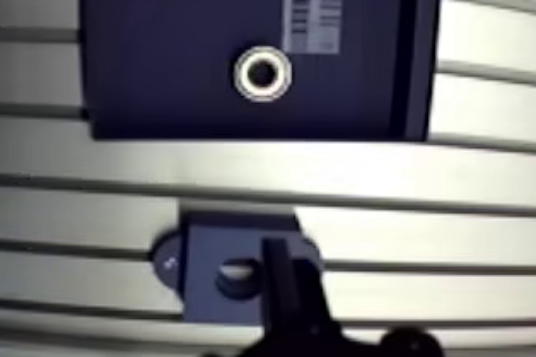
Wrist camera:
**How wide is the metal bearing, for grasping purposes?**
0.034 m

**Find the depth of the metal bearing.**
0.400 m

